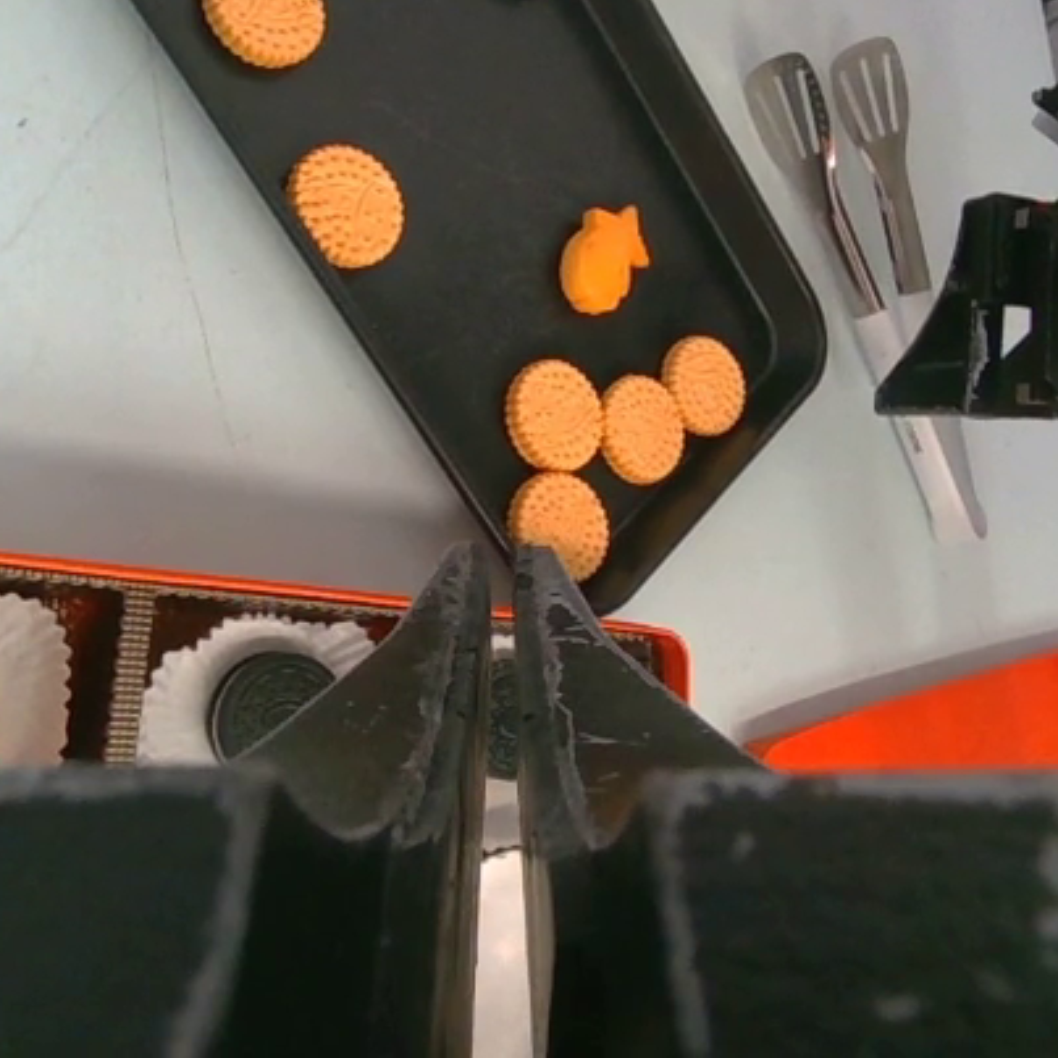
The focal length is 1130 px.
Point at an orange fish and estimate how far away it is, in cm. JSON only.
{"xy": [602, 255], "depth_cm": 50.4}
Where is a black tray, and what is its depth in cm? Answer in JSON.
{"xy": [518, 98], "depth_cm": 51.0}
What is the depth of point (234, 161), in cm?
42.4
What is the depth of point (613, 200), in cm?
53.4
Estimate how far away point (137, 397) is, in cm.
38.8
